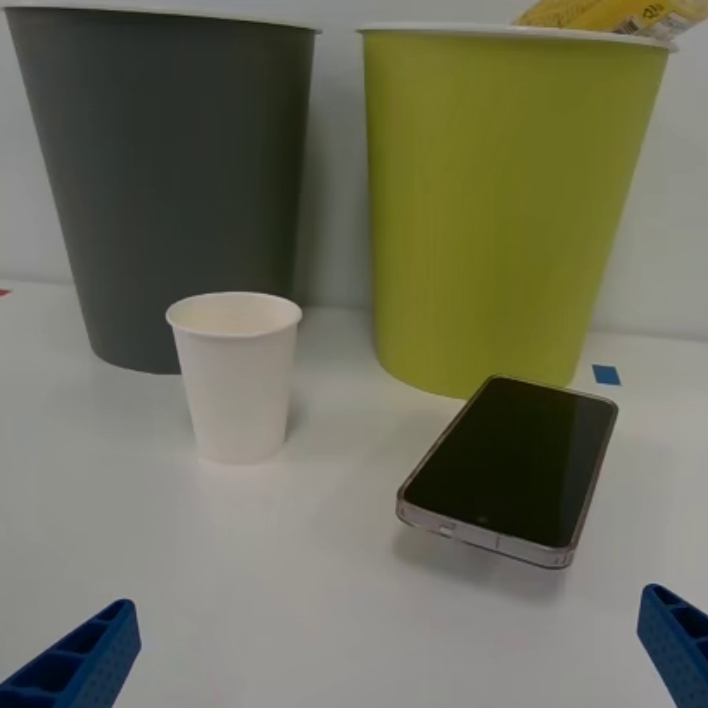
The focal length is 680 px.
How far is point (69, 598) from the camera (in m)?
0.287
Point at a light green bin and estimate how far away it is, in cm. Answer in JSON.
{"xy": [501, 199], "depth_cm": 40.7}
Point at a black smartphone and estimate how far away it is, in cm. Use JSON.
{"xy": [512, 465], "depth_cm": 33.0}
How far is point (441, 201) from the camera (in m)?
0.417
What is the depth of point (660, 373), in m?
0.547
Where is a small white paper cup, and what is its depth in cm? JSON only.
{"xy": [239, 373], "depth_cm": 35.3}
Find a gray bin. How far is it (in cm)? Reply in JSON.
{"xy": [161, 182], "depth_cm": 41.4}
